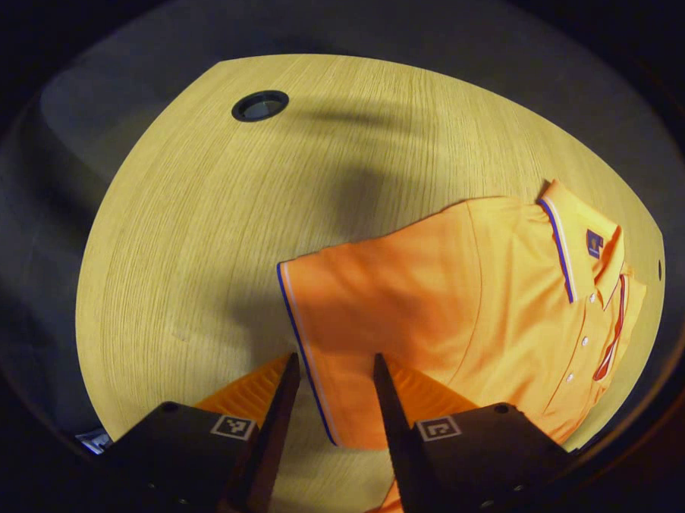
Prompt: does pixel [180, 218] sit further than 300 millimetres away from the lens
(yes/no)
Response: No.

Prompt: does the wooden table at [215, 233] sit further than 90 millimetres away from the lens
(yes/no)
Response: Yes.

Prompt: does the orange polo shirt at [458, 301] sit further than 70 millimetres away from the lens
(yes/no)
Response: Yes.

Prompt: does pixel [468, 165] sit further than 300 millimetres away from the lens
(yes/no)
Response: No.

